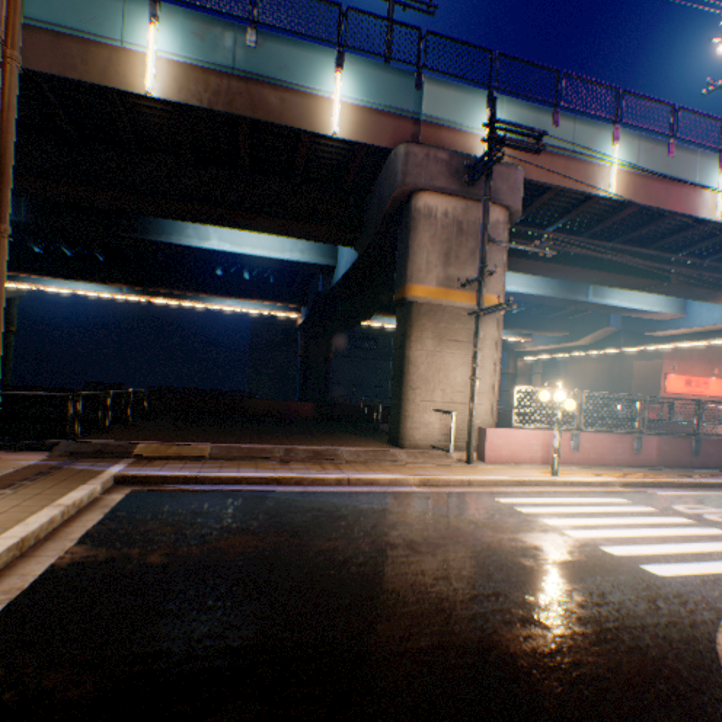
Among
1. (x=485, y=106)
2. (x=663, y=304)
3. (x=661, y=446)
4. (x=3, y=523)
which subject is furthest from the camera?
(x=663, y=304)

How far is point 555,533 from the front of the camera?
7.03 metres

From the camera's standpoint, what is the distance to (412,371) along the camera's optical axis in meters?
14.0

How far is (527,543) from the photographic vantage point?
6.44m

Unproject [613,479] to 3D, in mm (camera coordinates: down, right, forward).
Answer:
(3029, 6436, 11331)

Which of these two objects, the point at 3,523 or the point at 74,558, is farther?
the point at 3,523

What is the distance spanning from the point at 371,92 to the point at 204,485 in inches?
492

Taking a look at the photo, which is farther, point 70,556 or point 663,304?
point 663,304

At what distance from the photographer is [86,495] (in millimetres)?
7191

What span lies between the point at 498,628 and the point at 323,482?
19.7ft

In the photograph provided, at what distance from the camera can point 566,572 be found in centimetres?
538

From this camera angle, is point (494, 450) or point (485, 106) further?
point (485, 106)

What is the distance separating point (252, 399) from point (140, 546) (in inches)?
647

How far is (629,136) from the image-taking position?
670 inches

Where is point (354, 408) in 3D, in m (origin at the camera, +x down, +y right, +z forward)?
(2.39, -0.29, 22.97)

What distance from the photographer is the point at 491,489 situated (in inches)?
400

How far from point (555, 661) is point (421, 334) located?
438 inches

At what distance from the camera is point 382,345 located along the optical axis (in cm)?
5738

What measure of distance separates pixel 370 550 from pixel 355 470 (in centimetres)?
467

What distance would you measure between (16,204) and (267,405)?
12997mm

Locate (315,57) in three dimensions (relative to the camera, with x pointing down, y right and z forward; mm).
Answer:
(-8842, -1299, 14452)

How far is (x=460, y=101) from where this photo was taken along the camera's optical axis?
15496 millimetres

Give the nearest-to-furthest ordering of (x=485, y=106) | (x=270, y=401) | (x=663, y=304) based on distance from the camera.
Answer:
(x=485, y=106), (x=270, y=401), (x=663, y=304)
